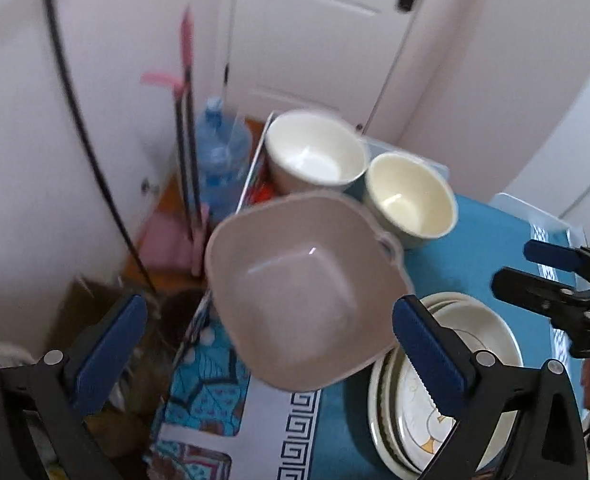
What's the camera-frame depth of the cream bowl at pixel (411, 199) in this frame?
The camera is 36.0 centimetres from the cream bowl at pixel (411, 199).
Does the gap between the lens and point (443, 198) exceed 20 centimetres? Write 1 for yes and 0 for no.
1
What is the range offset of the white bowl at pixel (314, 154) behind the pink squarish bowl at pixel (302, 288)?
The white bowl at pixel (314, 154) is 7.3 centimetres farther back.
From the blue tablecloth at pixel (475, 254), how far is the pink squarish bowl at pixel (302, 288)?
About 27.8 centimetres.
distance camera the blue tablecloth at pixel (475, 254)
Its depth is about 37.7 centimetres.
